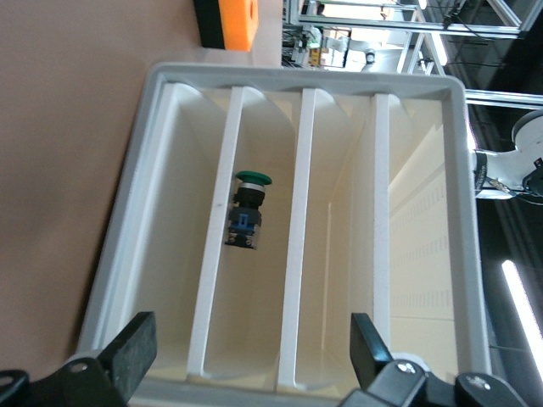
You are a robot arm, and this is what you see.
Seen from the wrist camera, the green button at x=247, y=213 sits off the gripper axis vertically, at 0.042 metres up.
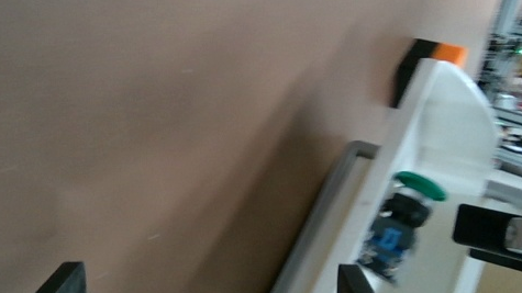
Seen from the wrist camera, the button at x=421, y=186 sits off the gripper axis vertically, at 0.006 metres up.
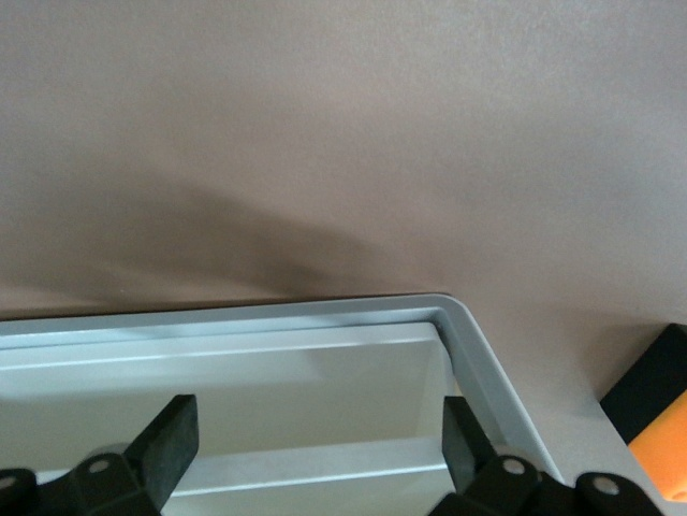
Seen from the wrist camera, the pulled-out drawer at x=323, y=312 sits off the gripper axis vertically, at 0.034 metres up.
